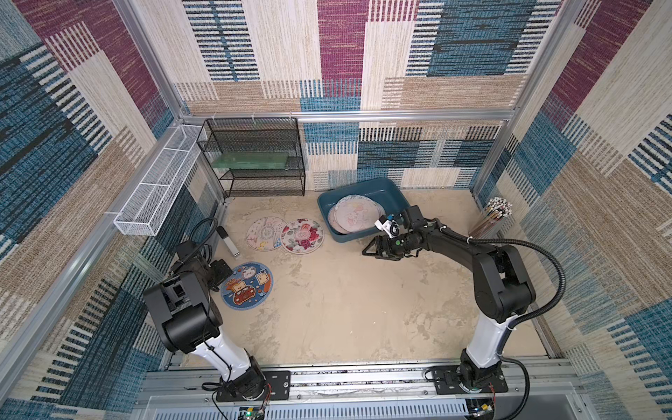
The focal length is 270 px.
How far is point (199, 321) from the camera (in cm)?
48.0
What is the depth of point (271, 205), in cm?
120.0
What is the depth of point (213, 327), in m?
0.491
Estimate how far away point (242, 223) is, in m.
1.126
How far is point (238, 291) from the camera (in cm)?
93.5
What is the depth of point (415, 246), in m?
0.808
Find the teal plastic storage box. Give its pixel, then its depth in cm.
(394, 202), 117.2 cm
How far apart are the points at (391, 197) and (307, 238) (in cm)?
41.6
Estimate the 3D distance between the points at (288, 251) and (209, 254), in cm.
29.0
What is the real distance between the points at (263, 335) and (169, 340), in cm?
41.8
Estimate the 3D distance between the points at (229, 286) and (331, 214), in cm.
48.2
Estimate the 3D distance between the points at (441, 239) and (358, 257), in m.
0.415
